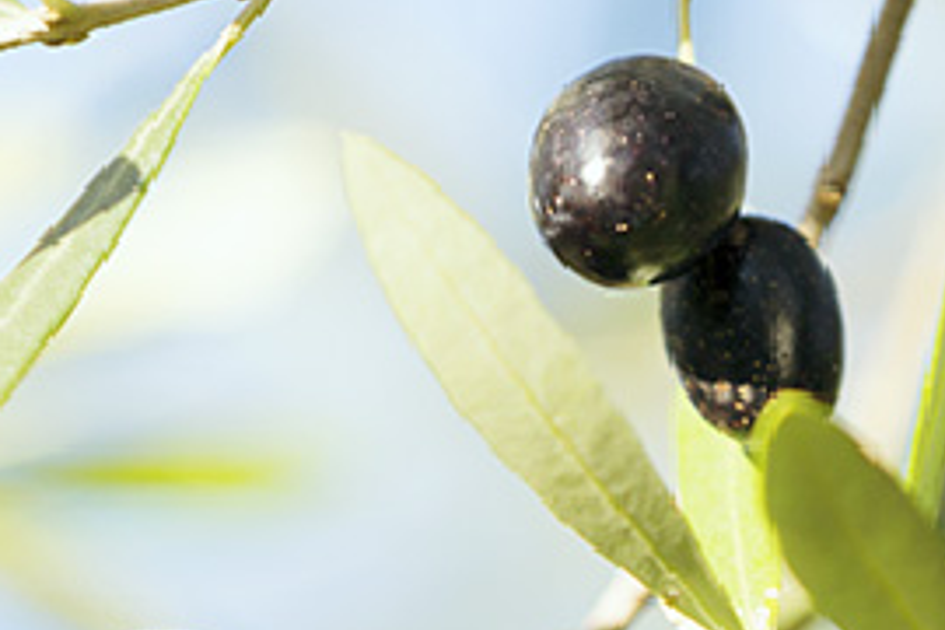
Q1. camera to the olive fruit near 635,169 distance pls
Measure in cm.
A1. Approx. 26.3 cm

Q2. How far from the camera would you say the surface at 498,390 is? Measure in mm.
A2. Approx. 228 mm

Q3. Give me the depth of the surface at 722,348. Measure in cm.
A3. Approx. 25.8 cm

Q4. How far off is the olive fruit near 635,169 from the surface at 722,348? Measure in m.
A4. Approx. 0.015 m

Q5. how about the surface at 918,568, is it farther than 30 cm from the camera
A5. No

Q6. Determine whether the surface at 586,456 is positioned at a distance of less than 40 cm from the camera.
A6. Yes

